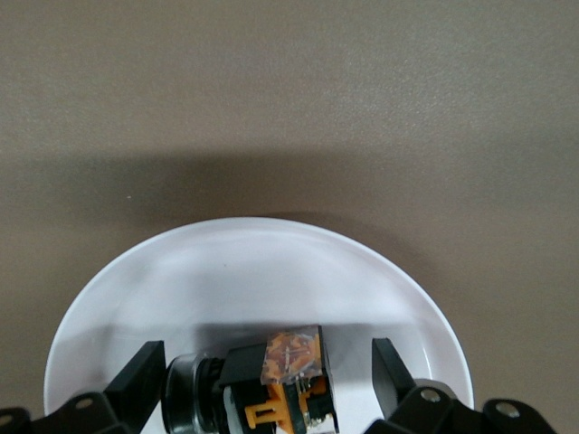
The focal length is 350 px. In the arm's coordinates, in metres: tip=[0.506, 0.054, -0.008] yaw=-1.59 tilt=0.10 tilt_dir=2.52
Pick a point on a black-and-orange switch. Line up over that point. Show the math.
Black-and-orange switch: at (276, 390)
Where the gripper would land: (268, 345)
Offset right in the image ≈ 0.007 m
Offset up in the image ≈ 0.002 m
Image right, in the arm's axes = (cos(yaw), sin(yaw)) = (cos(-1.59), sin(-1.59)) = (-0.019, -1.000)
Image up, in the arm's axes = (-sin(yaw), cos(yaw)) = (1.000, -0.019)
Move = offset right * image right + offset up * image up = 0.007 * (-0.019, -1.000) + 0.002 * (1.000, -0.019) = (0.002, -0.007) m
Goal = tip + move = (0.506, 0.054) + (0.002, -0.007) = (0.508, 0.047) m
Distance to move = sqrt(0.002^2 + (-0.007)^2) = 0.007 m
Lined up to begin with (within 0.02 m)? 0.007 < 0.02, so yes
